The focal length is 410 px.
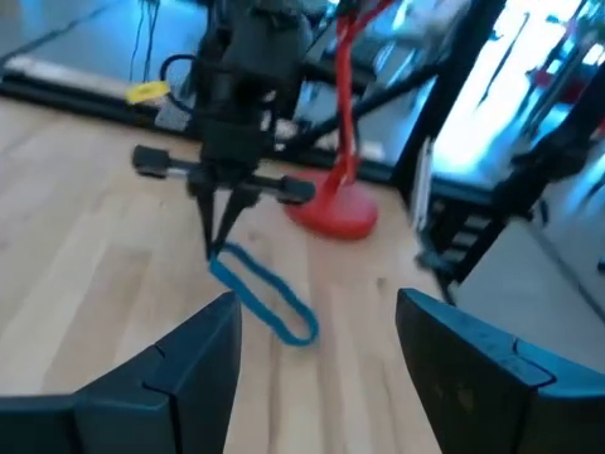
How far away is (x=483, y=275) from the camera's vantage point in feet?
7.00

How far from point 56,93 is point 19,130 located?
0.12m

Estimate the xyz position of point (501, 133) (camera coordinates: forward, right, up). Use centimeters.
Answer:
(348.7, 164.7, 78.2)

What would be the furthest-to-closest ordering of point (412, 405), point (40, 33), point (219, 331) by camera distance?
point (40, 33) > point (412, 405) > point (219, 331)

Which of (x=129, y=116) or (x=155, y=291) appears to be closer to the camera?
(x=155, y=291)

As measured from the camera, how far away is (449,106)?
0.67 metres

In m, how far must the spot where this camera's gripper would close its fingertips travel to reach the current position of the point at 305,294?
0.37

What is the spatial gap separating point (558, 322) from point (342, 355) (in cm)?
200.0

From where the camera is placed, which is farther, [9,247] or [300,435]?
[9,247]

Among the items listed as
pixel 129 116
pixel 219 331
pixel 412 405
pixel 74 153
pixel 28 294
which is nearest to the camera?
pixel 219 331

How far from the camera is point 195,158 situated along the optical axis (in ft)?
2.10

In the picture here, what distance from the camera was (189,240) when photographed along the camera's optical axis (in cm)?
49.1

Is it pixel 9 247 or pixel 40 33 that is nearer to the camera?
pixel 9 247

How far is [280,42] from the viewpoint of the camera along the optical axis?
0.35 m

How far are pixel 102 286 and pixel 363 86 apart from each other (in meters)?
0.85

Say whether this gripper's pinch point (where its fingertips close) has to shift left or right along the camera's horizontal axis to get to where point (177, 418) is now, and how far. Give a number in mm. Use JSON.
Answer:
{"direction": "left", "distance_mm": 22}

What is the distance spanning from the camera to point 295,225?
0.58 metres

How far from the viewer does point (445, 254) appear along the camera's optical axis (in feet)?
2.75

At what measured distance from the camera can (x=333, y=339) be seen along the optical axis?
0.44 meters

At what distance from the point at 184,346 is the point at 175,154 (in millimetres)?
603

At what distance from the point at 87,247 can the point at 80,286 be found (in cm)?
5.7

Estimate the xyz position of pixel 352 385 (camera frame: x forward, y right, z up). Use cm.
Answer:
(40.2, 4.8, -15.5)

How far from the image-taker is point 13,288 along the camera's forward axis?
367mm

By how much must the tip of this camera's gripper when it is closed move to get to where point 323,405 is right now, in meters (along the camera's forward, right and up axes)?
(0.265, 0.015, -0.144)

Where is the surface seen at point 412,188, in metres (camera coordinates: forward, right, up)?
(0.733, 0.193, 0.068)

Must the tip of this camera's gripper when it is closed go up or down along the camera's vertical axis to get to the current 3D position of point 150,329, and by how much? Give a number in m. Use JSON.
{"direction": "down", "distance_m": 0.078}

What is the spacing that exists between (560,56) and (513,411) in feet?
13.67
